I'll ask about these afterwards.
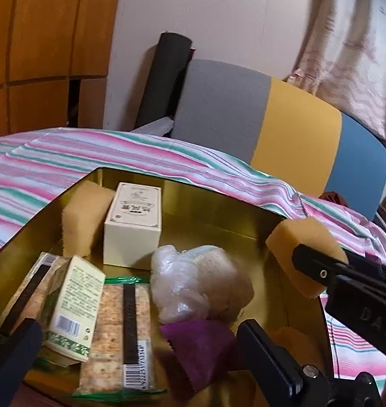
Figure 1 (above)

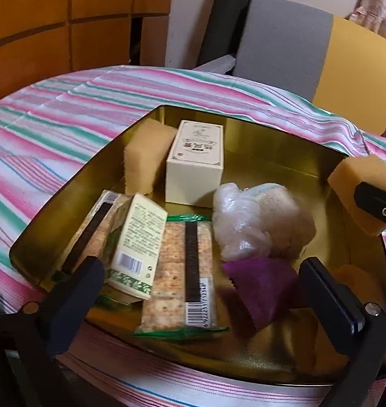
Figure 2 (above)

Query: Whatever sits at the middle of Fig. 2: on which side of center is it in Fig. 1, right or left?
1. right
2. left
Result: 2.
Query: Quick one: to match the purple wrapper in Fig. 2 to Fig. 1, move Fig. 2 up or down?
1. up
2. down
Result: 2.
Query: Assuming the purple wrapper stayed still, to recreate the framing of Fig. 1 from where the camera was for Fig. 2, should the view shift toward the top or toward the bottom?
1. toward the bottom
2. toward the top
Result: 2.
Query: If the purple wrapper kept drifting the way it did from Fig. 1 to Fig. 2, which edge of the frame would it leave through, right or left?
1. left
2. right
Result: 2.
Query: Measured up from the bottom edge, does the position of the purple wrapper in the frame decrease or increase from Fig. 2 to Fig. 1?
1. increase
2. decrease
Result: 2.
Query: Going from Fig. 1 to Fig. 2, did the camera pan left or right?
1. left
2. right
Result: 1.
